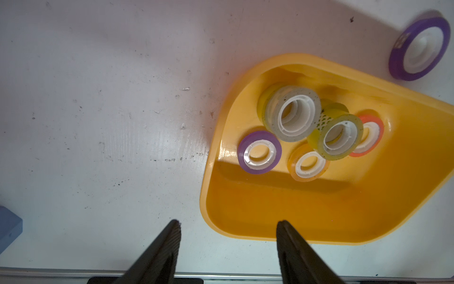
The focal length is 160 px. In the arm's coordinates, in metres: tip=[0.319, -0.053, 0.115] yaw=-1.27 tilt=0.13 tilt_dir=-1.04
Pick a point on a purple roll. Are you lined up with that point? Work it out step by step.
Purple roll: at (257, 138)
Where the gripper would land: (215, 146)
Gap right in the image ≈ 0.048 m
Gap up in the image ≈ 0.010 m
Image right, in the arm's axes = (cos(yaw), sin(yaw)) = (cos(-1.27), sin(-1.27)) = (0.296, -0.955)
Image up, in the arm's axes = (-sin(yaw), cos(yaw)) = (0.955, 0.296)
Move = gap right * image right + gap up * image up = 0.048 * (0.296, -0.955) + 0.010 * (0.955, 0.296) = (0.024, -0.043) m
Goal = tip + move = (0.319, -0.053) + (0.024, -0.043) = (0.343, -0.096) m
Length of the move = sqrt(0.024^2 + (-0.043)^2) = 0.049 m
Lined up (within 0.02 m)? 0.049 >= 0.02, so no
